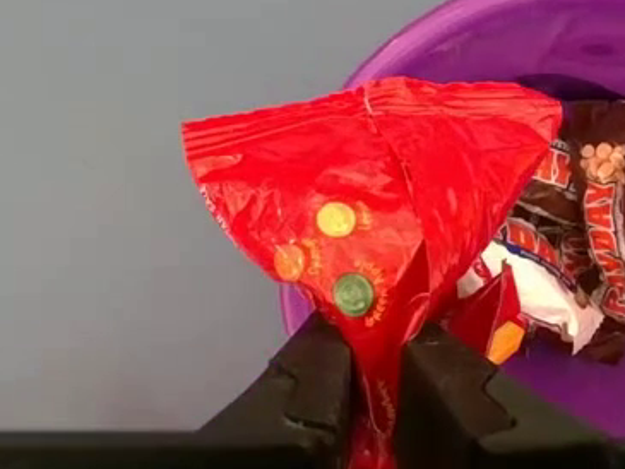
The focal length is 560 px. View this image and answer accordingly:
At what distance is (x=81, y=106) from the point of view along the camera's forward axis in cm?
30.9

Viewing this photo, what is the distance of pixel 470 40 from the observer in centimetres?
15.5

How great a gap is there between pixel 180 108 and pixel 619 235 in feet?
0.721

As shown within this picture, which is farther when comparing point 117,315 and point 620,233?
point 117,315

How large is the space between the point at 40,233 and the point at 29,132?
5.8 cm

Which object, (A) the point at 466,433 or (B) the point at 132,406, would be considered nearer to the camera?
(A) the point at 466,433

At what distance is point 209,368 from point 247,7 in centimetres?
19.8

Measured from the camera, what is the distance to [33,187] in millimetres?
320

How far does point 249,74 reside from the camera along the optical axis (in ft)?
0.953

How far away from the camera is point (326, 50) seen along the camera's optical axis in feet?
0.925

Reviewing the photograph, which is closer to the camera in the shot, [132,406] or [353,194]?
[353,194]

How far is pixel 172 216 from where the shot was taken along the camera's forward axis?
307 mm

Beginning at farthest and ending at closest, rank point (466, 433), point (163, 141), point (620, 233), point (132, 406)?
point (132, 406) → point (163, 141) → point (620, 233) → point (466, 433)

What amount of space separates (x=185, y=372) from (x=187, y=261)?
64 millimetres

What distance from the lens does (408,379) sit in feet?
0.269

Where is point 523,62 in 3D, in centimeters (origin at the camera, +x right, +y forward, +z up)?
(7.1, 18.4, 5.8)

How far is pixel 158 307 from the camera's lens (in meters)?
0.315

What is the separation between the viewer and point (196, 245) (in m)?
0.307

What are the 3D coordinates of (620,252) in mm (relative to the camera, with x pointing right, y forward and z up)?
(112, 199, -6)

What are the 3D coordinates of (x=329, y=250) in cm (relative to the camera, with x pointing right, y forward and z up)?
(0.3, 9.2, -0.3)

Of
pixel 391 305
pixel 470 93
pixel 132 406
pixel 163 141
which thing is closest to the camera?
pixel 391 305

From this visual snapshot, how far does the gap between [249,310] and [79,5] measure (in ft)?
0.633

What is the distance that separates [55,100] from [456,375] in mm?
305
